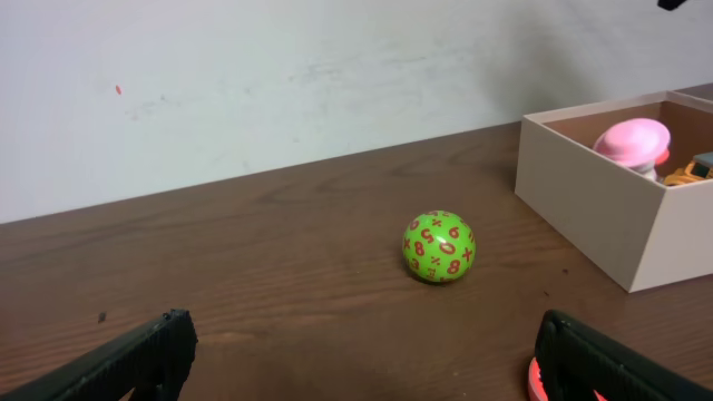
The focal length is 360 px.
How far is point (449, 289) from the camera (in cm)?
33.4
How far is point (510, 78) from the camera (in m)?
0.62
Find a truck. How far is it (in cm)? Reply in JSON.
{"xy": [691, 170], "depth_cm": 35.4}
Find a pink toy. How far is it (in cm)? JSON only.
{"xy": [632, 142], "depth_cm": 32.6}
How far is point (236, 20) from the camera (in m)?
0.49
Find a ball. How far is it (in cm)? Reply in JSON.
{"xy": [437, 247], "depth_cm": 30.9}
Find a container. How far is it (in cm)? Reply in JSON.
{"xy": [591, 212], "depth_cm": 32.8}
